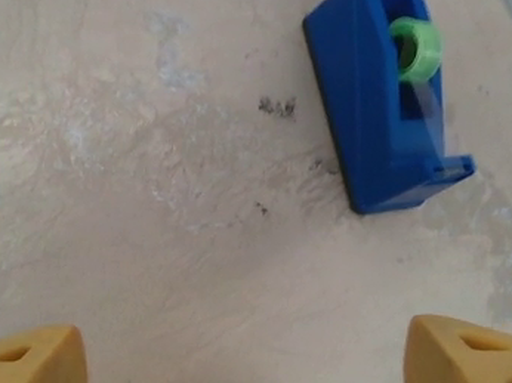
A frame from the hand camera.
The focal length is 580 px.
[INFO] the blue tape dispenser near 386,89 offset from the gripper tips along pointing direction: 10.6 inches
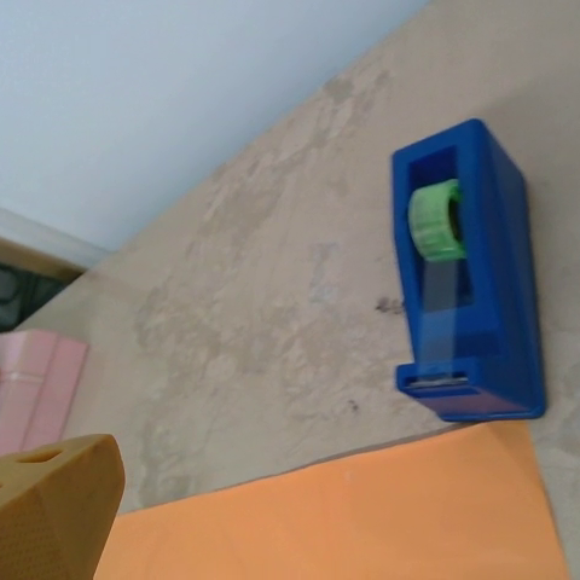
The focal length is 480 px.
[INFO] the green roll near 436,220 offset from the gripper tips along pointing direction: 6.2 inches
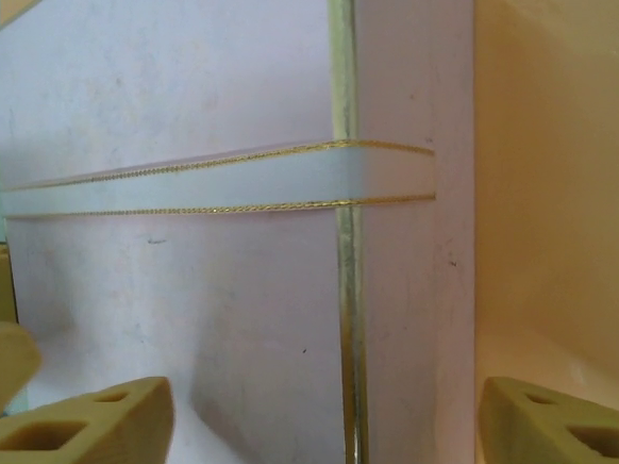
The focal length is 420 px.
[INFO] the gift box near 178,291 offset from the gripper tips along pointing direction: 0.4 inches
